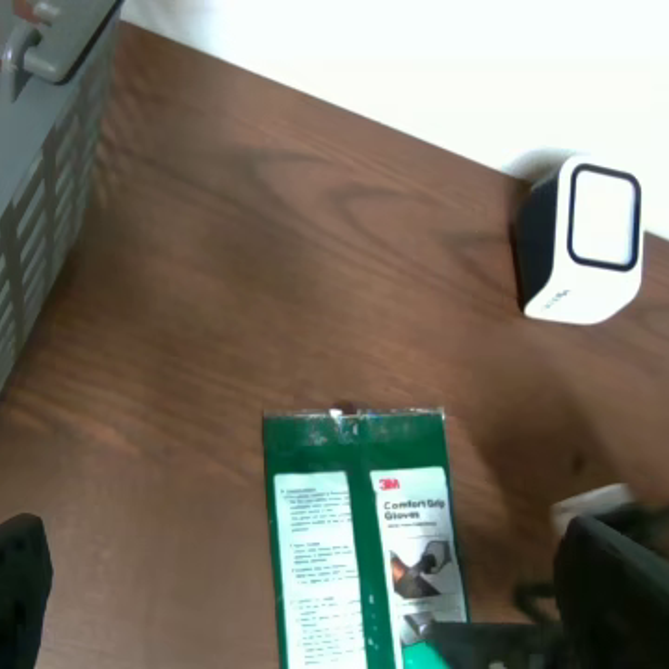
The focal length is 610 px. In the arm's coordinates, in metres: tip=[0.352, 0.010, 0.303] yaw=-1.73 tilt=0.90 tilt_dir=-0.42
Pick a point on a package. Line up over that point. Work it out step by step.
Package: pixel (357, 467)
Going straight down, the gripper lands at: (136, 581)
Offset right in the image: about 0.147 m
Offset up in the image: about 0.080 m
Image right, in the arm's axes = (cos(yaw), sin(yaw)) = (cos(-1.73), sin(-1.73)) = (-0.159, -0.987)
Image up, in the arm's axes = (-sin(yaw), cos(yaw)) = (0.987, -0.159)
Move = offset right * image right + offset up * image up = 0.147 * (-0.159, -0.987) + 0.080 * (0.987, -0.159) = (0.056, -0.158) m
Target = tip + move = (0.352, 0.010) + (0.056, -0.158) = (0.408, -0.148) m
Length of the move = sqrt(0.056^2 + (-0.158)^2) = 0.168 m
Lined up before the move (within 0.02 m)? 0.168 >= 0.02, so no
